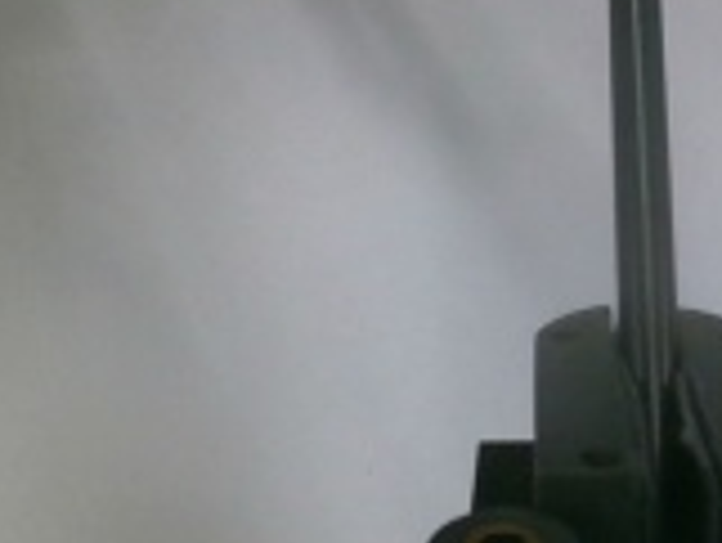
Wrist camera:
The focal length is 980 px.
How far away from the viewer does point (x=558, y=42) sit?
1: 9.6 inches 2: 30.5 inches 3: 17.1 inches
1: 9.6 inches
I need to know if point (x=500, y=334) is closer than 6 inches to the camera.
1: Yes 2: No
2: No
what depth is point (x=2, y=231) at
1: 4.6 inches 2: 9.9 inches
2: 9.9 inches
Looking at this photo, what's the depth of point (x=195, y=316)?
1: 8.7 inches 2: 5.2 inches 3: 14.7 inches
1: 8.7 inches
